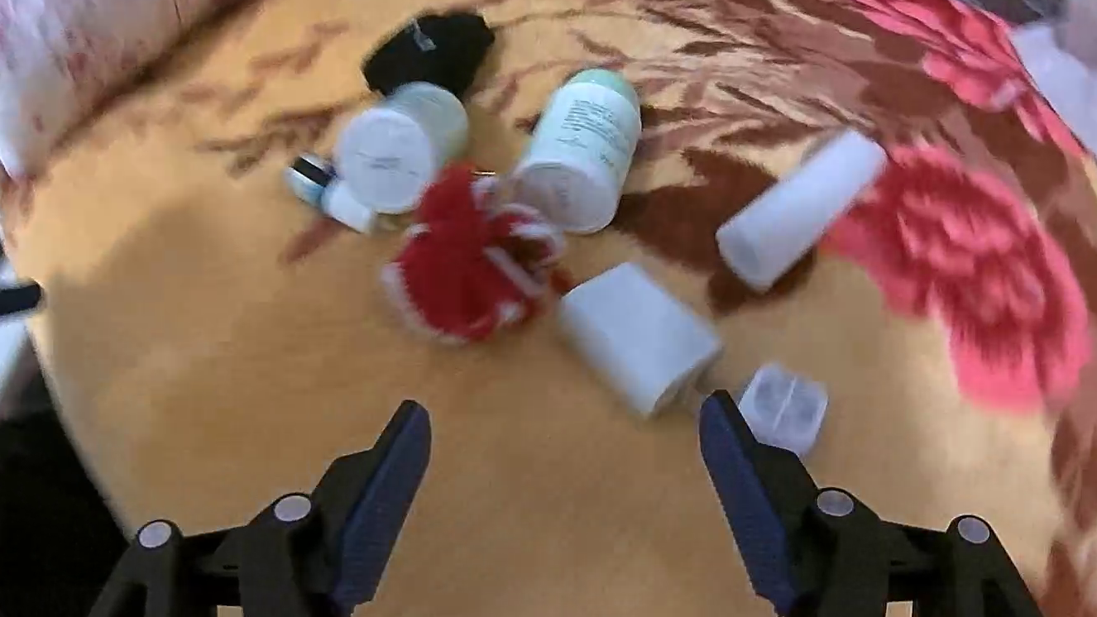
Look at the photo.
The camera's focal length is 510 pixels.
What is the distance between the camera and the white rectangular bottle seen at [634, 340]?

17.5 centimetres

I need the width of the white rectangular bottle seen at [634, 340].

5.3 centimetres

